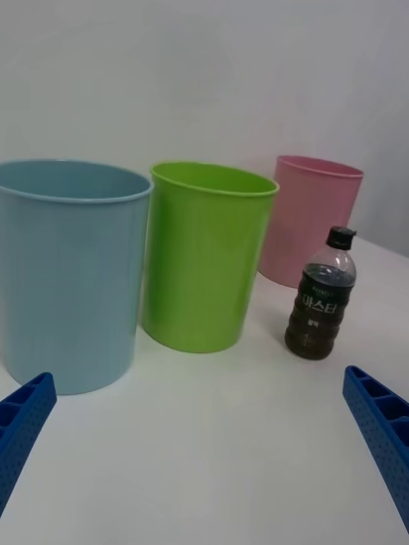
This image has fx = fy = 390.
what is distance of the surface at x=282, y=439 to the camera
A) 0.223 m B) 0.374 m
B)
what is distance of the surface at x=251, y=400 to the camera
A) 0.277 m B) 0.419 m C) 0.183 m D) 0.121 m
B)
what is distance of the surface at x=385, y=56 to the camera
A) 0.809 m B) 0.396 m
A)
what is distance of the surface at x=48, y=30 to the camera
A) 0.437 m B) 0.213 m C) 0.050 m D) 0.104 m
A)
